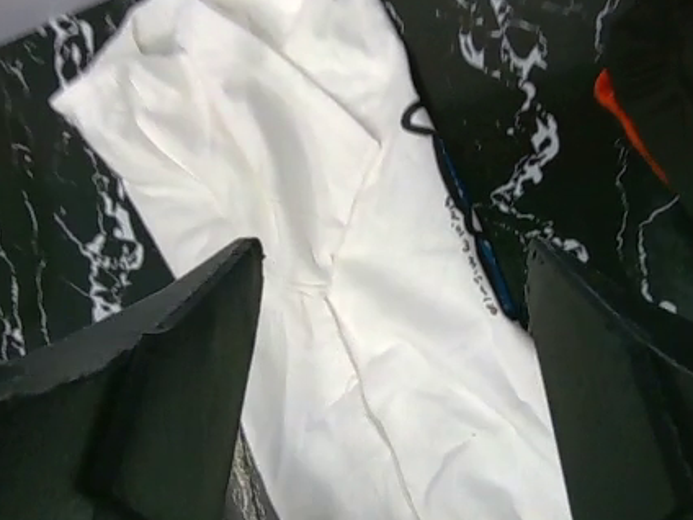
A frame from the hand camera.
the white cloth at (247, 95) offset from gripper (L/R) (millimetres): 99 left
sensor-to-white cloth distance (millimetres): 437
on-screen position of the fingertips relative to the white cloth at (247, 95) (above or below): below
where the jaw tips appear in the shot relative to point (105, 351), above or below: above
